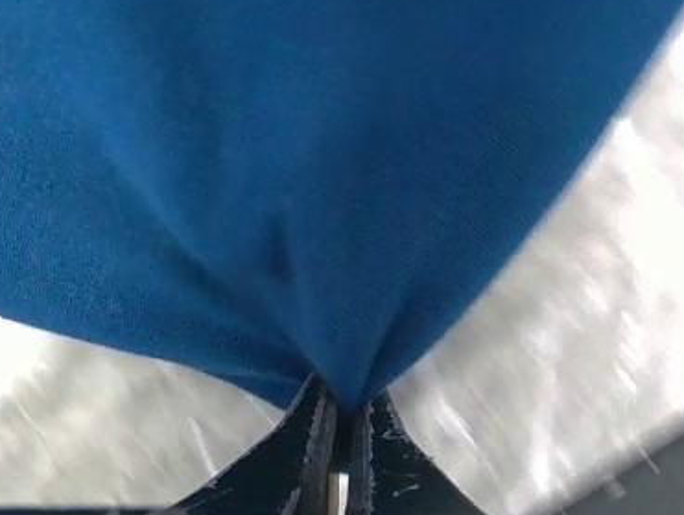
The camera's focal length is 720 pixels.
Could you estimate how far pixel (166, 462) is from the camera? 15.9 centimeters
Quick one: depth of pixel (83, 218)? 13.9 centimeters
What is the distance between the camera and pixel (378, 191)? 15.2 centimeters
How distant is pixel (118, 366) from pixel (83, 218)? 3.2 centimeters
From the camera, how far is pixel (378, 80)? 14.7 centimeters
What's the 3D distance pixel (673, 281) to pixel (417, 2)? 9.8 centimeters
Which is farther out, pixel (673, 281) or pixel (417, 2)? pixel (673, 281)
